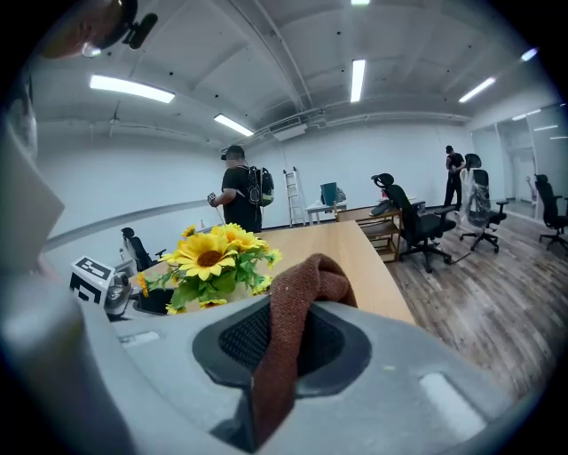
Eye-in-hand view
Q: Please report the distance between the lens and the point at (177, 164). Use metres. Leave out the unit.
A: 2.511
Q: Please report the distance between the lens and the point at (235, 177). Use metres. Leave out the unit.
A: 1.218
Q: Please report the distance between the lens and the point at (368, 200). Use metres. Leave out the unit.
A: 3.547
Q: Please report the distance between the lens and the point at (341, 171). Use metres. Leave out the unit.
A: 3.645
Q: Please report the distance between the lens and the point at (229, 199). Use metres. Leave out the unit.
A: 1.232
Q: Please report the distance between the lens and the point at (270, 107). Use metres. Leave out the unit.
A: 2.867
